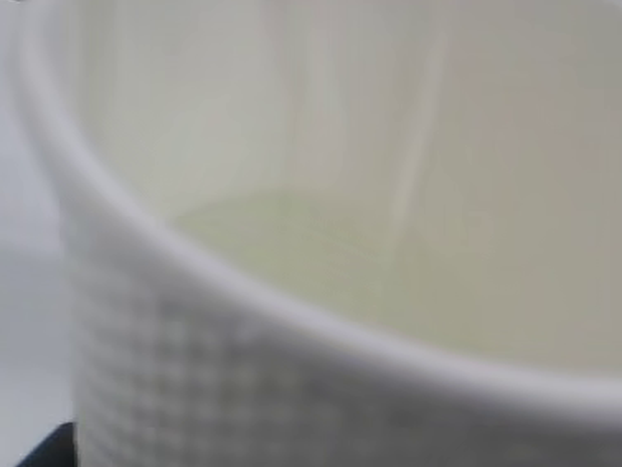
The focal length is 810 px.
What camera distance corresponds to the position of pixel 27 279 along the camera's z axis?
307 mm

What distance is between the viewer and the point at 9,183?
35.3 centimetres

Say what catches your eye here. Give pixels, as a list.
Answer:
- thin clear stream (428, 83)

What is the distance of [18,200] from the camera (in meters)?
0.346

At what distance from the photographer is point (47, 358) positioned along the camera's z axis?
27.7 cm

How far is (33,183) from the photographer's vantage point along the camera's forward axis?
35.8cm

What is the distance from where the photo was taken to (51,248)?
32.6 centimetres

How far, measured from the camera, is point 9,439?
9.70 inches
